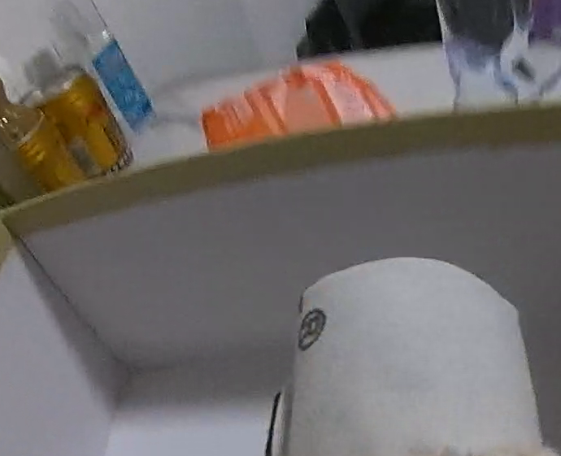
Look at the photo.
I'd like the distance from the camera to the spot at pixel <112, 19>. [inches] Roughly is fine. 22 in or so.
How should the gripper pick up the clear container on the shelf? Grip it gently around its sides and keep it upright, in case it is fragile or holds liquid.
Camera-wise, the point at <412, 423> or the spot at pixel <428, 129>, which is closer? The point at <412, 423>.
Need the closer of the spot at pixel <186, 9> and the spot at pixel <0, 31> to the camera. The spot at pixel <0, 31> is closer to the camera.
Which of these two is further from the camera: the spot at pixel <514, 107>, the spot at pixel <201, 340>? The spot at pixel <201, 340> is further away.
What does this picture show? It shows a tilted view of a white shelf with a tan edge, with bottles, an orange packet and a clear container on top and a large white rounded object below.
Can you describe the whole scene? A white shelf unit with a tan edge is seen at an angle from slightly below. On top are yellow and clear bottles at the left, a crinkled orange packet in the middle and a clear container at the right. A white rounded object with a small dark circular mark fills much of the space underneath.
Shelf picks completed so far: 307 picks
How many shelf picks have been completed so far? So far, 307 picks have been completed.
